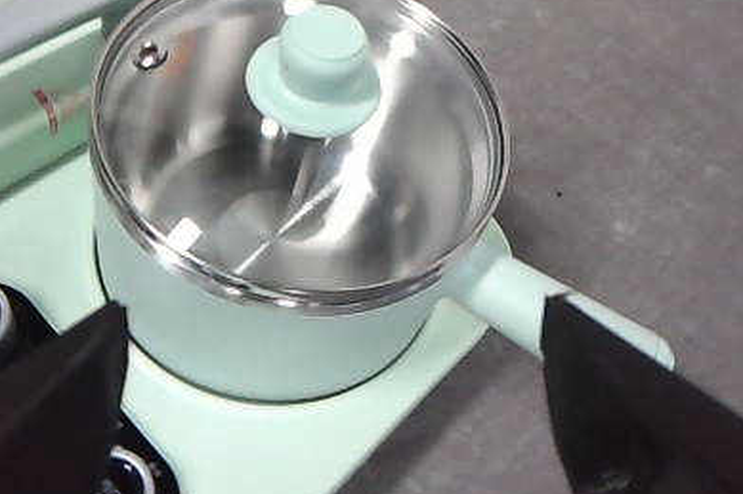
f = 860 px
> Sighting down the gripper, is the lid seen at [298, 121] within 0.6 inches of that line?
No.
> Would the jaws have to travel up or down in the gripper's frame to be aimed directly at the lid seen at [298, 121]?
down
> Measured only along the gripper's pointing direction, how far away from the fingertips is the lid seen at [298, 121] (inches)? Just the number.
6.7
